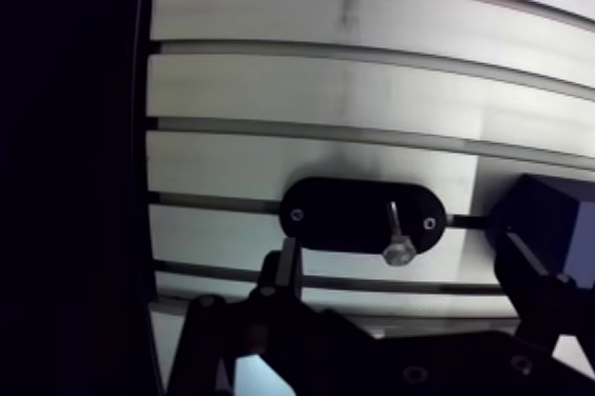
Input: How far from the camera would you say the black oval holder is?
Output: Around 0.238 m
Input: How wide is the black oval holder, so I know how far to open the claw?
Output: Around 0.044 m
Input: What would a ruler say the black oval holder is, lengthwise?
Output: Around 0.103 m
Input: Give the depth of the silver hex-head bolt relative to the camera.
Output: Around 0.217 m
